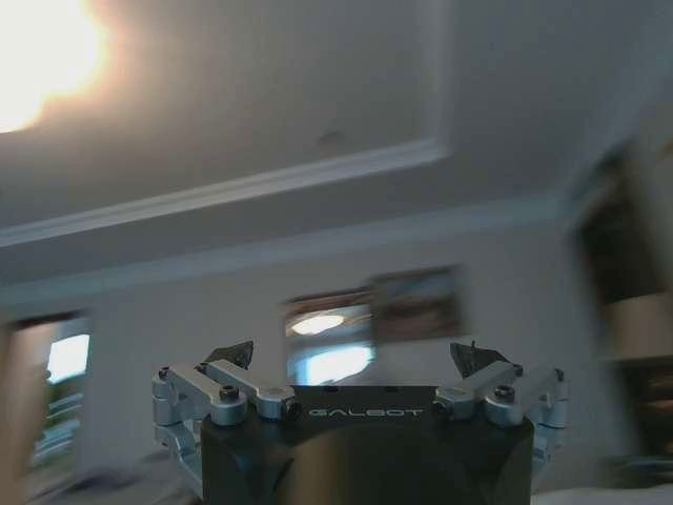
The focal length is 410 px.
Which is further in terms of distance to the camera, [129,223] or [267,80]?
[129,223]

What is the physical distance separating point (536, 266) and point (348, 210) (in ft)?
5.47

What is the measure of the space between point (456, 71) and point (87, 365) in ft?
14.35

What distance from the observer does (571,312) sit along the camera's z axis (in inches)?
130.01

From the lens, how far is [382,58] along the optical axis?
7.053 feet

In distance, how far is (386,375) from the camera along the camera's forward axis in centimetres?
349.1

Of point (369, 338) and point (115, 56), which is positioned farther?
point (369, 338)

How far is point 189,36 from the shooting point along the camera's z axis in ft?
6.29

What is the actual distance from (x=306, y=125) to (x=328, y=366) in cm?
205.3

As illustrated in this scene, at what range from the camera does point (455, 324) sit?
11.432 feet

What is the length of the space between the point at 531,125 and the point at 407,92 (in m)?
0.87

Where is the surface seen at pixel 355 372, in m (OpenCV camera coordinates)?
(0.197, 0.980, 3.402)

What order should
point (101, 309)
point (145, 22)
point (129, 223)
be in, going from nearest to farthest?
1. point (145, 22)
2. point (129, 223)
3. point (101, 309)

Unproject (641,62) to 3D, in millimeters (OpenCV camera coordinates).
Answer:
(1579, -978, 2082)

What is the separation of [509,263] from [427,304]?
0.79 metres

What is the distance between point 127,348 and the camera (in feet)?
13.76

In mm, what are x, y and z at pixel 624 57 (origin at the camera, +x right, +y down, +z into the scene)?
(1523, -1029, 2130)

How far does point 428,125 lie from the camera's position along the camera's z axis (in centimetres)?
275.0

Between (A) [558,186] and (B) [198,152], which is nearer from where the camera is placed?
(B) [198,152]

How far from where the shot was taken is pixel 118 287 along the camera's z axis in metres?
4.45

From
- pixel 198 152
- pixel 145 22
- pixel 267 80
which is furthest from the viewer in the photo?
pixel 198 152

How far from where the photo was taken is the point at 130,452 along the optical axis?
383.2 centimetres

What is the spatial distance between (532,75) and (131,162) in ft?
8.43
